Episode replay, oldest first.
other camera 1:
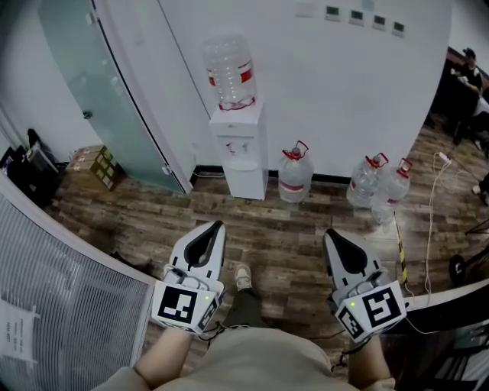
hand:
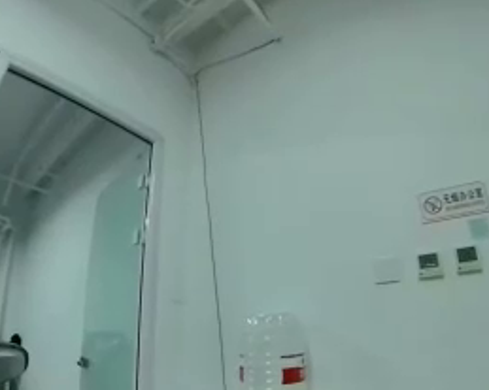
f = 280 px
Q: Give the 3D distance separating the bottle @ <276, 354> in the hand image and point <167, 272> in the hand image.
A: Around 0.79 m.
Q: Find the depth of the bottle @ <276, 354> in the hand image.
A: Around 0.89 m.
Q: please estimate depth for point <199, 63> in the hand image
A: Around 2.36 m.
